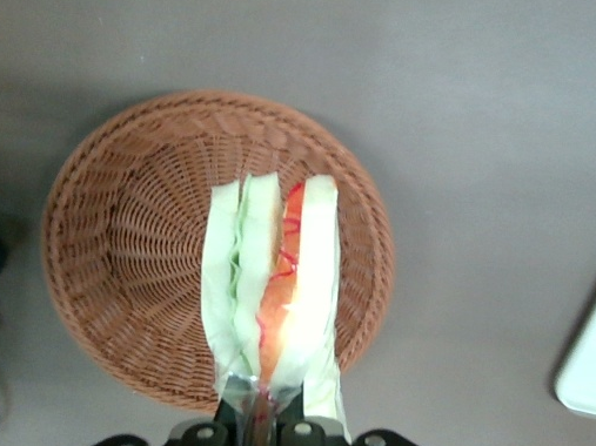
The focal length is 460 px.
### The point at (326, 15) further away than the point at (215, 439)? Answer yes or no.
Yes

### What's the camera's distance to the point at (593, 378) (millimeters)? Reply in plain English.
The distance between the lens and the point at (593, 378) is 472 millimetres.

### So how far away from us is the point at (151, 115) in this picture (millimeters)? Reply in plain English.
Relative to the camera, the point at (151, 115) sits at a depth of 345 millimetres.

